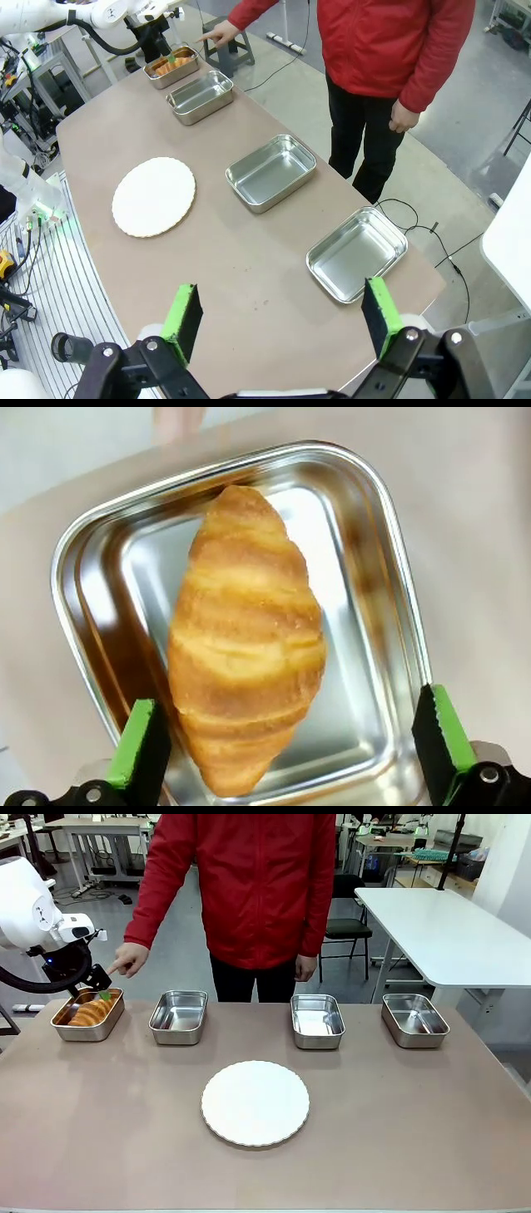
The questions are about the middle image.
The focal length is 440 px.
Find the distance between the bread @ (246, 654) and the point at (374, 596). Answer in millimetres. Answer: They're about 70 millimetres apart.
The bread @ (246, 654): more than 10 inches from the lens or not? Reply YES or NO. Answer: NO
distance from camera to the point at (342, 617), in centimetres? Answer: The depth is 20.9 centimetres.
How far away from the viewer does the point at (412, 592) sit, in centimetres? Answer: Close to 15.4 centimetres.
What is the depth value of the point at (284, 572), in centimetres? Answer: 16.8 centimetres or so.
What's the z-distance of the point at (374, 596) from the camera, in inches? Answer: Estimated at 7.8 inches.
